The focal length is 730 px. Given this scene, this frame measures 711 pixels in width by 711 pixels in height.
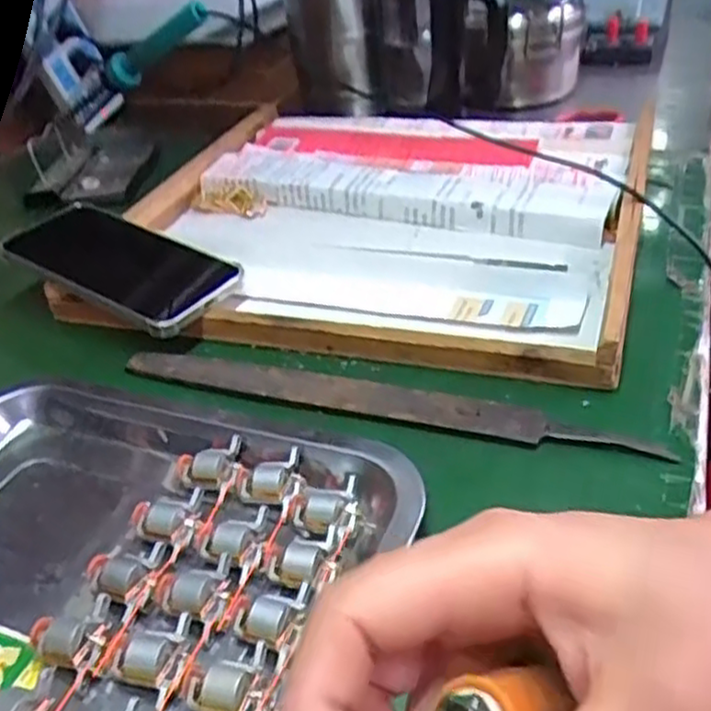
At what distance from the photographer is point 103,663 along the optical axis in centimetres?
27.1

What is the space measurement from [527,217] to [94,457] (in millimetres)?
324

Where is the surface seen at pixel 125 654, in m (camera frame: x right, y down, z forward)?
(-0.086, 0.111, 0.270)

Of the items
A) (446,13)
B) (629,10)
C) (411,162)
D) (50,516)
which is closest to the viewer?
(50,516)

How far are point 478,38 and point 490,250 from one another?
0.30 m

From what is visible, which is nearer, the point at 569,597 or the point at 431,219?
the point at 569,597

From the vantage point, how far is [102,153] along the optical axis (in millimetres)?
754

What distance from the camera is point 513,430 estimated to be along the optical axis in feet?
1.16

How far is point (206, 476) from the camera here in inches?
13.60

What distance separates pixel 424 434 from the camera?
36.5 centimetres

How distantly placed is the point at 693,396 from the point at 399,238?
0.26 metres

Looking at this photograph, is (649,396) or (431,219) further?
(431,219)

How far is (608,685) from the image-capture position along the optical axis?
0.14 meters

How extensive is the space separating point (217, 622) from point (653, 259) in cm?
35.0

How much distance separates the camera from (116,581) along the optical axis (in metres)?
0.29

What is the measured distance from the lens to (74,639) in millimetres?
274

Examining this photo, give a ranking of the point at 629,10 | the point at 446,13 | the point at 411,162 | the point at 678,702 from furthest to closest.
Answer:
the point at 629,10 > the point at 446,13 > the point at 411,162 > the point at 678,702

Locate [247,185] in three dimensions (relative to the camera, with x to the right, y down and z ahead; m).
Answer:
(-0.090, -0.142, 0.606)

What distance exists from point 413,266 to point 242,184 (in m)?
0.21

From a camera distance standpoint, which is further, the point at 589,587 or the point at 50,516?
the point at 50,516

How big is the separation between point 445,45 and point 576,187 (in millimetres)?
250

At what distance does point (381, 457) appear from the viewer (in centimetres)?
33.3

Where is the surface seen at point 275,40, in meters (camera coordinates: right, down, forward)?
(-0.091, -0.358, 0.824)
